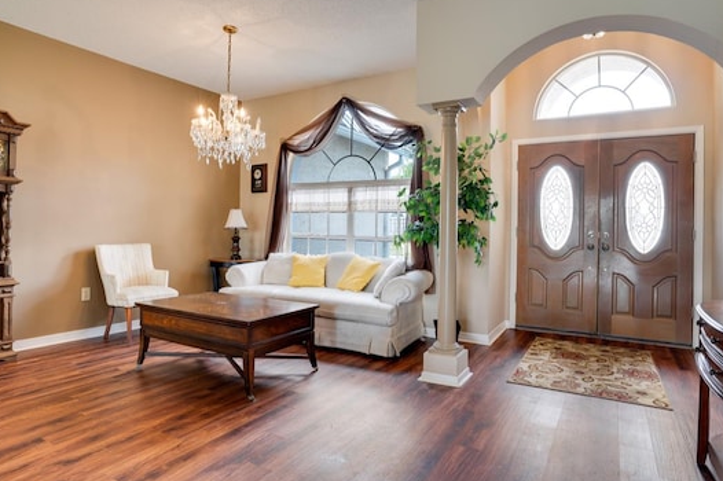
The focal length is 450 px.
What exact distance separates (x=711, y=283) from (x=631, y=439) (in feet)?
8.46

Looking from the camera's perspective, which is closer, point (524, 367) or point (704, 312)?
point (704, 312)

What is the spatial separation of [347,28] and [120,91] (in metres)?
2.63

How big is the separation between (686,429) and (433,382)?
5.01ft

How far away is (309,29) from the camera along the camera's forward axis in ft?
12.7

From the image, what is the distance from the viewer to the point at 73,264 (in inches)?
174

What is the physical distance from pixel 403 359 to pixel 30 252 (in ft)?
11.6

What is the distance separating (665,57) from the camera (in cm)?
430

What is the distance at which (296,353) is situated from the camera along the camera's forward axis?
4172 millimetres

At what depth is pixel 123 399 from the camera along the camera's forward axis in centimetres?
297

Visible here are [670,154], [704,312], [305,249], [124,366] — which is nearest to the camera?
[704,312]

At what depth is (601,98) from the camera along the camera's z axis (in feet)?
15.2

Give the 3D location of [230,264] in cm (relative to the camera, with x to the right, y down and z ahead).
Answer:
(-161, 29, 550)

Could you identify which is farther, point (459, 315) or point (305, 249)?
point (305, 249)

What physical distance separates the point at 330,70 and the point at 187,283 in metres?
3.09

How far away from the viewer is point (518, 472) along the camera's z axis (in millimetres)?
2138

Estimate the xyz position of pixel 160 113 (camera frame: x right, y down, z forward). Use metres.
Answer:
(-2.34, -1.48, 5.15)

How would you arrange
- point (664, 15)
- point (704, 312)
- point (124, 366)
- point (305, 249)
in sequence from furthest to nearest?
point (305, 249)
point (124, 366)
point (664, 15)
point (704, 312)

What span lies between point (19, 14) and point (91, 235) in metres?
2.04

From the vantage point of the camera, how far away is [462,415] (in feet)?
9.09

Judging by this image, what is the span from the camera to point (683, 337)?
4.34 meters

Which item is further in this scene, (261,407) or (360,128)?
(360,128)

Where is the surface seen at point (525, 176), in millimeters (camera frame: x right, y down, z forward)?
(1844, -719, 4975)
